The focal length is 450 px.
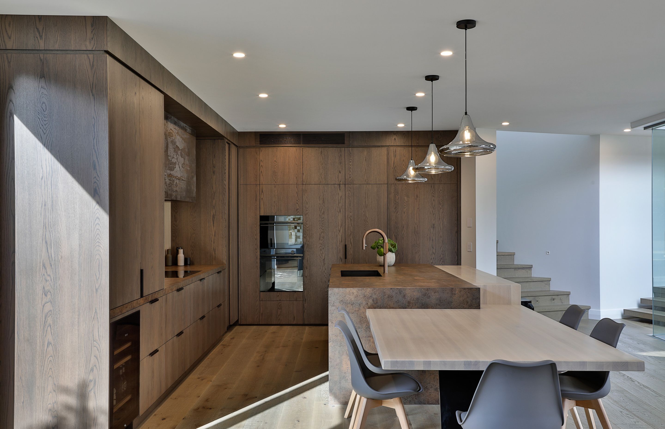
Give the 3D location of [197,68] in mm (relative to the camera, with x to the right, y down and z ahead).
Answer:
(-1035, -1124, 3436)

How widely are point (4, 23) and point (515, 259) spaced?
23.7 ft

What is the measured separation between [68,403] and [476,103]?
13.7 ft

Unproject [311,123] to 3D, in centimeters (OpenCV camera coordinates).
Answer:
(-26, -113, 557)

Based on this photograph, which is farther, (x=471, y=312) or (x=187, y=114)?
(x=187, y=114)

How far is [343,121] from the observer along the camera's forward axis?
5.44m

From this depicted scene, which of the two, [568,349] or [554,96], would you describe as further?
[554,96]

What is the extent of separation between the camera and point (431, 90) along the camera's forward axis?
402cm

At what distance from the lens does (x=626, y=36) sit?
111 inches

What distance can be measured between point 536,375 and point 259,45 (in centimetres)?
250

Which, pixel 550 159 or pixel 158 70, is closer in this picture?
pixel 158 70

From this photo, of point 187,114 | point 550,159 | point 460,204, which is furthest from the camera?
point 550,159

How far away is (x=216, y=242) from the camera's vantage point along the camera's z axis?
17.9 ft

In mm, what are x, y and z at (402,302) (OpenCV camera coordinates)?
(520, 651, 3301)

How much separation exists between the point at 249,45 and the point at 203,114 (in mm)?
1698

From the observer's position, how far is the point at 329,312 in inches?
132

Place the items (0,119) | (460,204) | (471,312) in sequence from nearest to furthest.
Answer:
1. (0,119)
2. (471,312)
3. (460,204)

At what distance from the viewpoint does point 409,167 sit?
4.34m

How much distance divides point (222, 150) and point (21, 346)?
11.1 ft

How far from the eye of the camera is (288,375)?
4.03 metres

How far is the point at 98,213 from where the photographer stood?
2.54m

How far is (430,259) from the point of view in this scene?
237 inches

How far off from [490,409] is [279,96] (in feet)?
10.8
